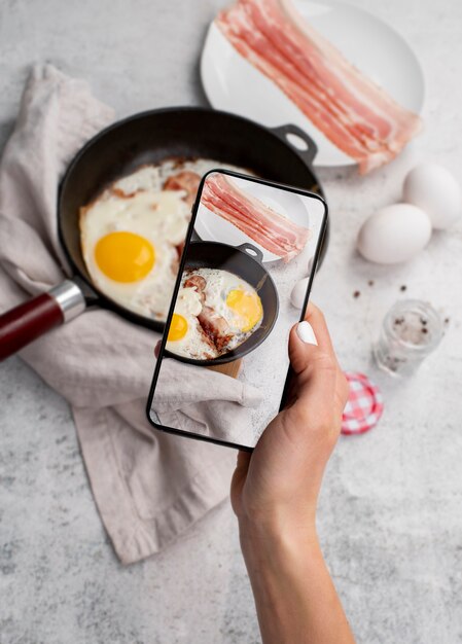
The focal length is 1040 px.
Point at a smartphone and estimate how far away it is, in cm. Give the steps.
Pixel: (236, 309)
Opposite edges: (201, 438), (269, 181)
Size in pixels = √((269 − 201)² + (438 − 181)²) = 266 px
Real size ≈ 15.8 cm
Depth = focal length × real size ÷ size in pixels = 1040 × 15.8 ÷ 266 = 61.8 cm
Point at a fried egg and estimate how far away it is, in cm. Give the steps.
Pixel: (139, 236)
Opposite edges: (120, 303), (164, 162)
Size in pixels = √((164 − 120)² + (303 − 162)²) = 148 px
Real size ≈ 11.7 cm
Depth = focal length × real size ÷ size in pixels = 1040 × 11.7 ÷ 148 = 82.2 cm
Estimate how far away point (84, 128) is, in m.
0.86
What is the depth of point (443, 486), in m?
0.80
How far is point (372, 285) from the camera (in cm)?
85.7
